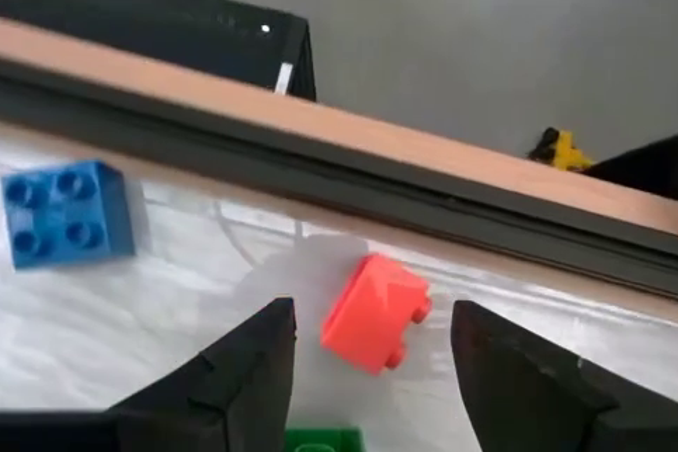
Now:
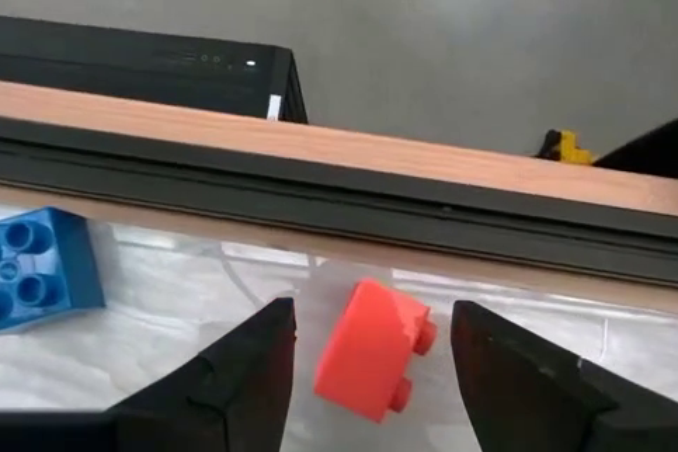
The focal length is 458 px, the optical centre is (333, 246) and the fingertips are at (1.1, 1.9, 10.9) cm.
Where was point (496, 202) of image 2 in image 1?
[496, 199]
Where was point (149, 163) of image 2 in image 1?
[185, 128]
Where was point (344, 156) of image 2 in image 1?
[362, 141]
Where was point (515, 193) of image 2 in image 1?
[515, 192]
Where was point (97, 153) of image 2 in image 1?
[137, 114]
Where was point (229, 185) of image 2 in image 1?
[257, 157]
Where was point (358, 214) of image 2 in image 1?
[371, 195]
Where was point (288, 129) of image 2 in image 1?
[311, 109]
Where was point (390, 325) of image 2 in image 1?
[391, 297]
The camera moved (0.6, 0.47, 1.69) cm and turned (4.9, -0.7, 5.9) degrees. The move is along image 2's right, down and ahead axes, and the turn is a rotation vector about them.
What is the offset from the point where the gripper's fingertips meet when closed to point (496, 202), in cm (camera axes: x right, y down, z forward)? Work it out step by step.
Same point in image 1: (496, 199)
Lens distortion: small
Without the rotation = (496, 199) rotated by (-4.9, 0.7, -5.9) degrees = (498, 221)
Shift in y = 221 - 202 = 19 px
Pixels from centre = 221 - 246 = -25 px
Depth = (focal length · move down - pixels from centre · move ahead) / shift = (458 · 0.47 - (-25) · 1.69) / 19 = (215.26 - (-42.25)) / 19 = 257.51 / 19 = 13.6 cm
Right of the camera = (x - centre x) · depth / focal length = (496 - 333) · 13.6 / 458 = 4.8 cm
Down from the camera = (y - centre y) · depth / focal length = (202 - 246) · 13.6 / 458 = -1.3 cm
From the fingertips = (right, down, depth) - fingertips = (4.8, -1.3, 13.6) - (1.1, 1.9, 10.9) = (3.7, -3.2, 2.7) cm
Between the fingers? no
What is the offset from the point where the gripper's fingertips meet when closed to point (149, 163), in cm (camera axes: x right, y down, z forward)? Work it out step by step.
Same point in image 1: (185, 128)
Lens distortion: small
Without the rotation = (185, 128) rotated by (-4.9, 0.7, -5.9) degrees = (184, 184)
Shift in x = 184 - 149 = 35 px
Pixels from centre = 184 - 333 = -149 px
Depth = (focal length · move right - pixels from centre · move ahead) / shift = (458 · 0.6 - (-149) · 1.69) / 35 = (274.8 - (-251.81)) / 35 = 526.61 / 35 = 15.0 cm
Right of the camera = (x - centre x) · depth / focal length = (149 - 333) · 15.0 / 458 = -6.0 cm
Down from the camera = (y - centre y) · depth / focal length = (163 - 246) · 15.0 / 458 = -2.7 cm
From the fingertips = (right, down, depth) - fingertips = (-6.0, -2.7, 15.0) - (1.1, 1.9, 10.9) = (-7.1, -4.6, 4.1) cm
Between the fingers? no
